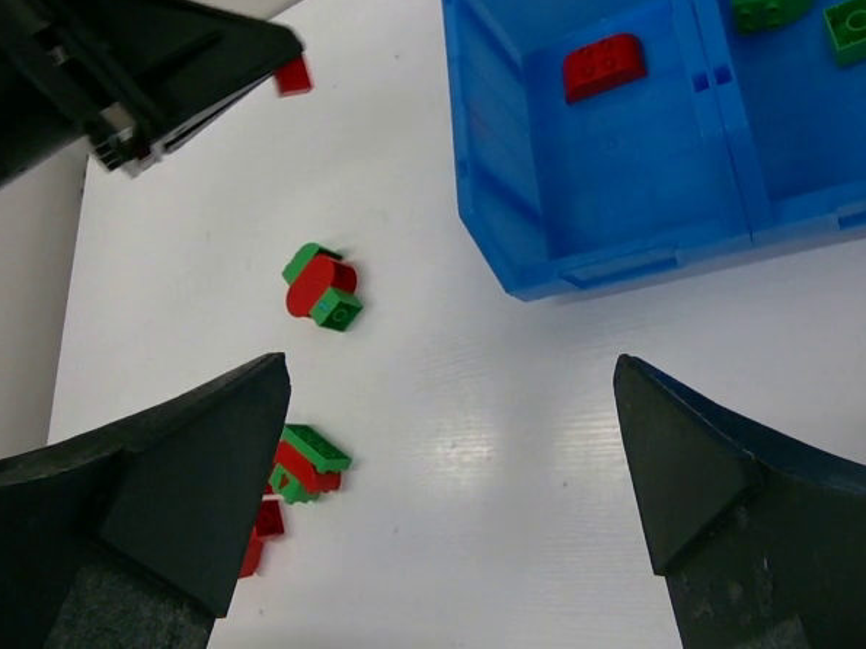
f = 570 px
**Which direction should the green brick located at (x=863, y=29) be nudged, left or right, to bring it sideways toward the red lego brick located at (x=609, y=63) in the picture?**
Left.

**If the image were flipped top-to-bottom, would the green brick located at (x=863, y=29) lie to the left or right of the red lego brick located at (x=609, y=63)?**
Right.

